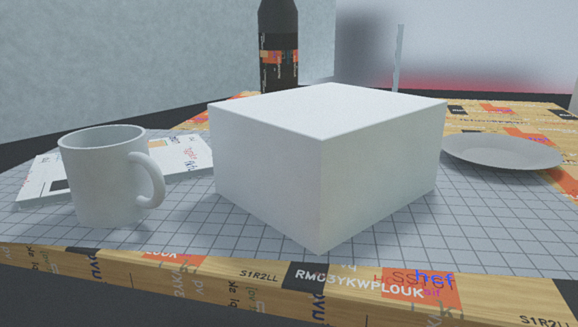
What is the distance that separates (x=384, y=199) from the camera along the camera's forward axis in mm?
334

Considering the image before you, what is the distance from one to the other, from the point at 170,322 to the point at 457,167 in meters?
1.01

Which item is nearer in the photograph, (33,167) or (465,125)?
(33,167)

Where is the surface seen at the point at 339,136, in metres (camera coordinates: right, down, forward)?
(0.036, -0.020, 0.265)

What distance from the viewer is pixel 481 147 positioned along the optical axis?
0.51m

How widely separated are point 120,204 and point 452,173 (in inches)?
14.42

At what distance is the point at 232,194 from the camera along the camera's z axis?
1.221 ft

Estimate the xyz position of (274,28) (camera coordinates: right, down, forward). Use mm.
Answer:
(-26, -242, 658)

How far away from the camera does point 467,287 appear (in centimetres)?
25.6

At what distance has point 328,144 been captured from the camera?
260 mm

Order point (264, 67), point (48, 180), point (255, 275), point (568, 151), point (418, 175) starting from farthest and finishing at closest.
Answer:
point (264, 67)
point (568, 151)
point (48, 180)
point (418, 175)
point (255, 275)

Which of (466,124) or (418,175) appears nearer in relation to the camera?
(418,175)

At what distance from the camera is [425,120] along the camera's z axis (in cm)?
34.5

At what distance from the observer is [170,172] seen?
1.388ft

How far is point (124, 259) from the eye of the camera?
292mm

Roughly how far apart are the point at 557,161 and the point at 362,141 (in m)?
0.29

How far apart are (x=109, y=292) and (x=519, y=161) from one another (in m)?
1.28
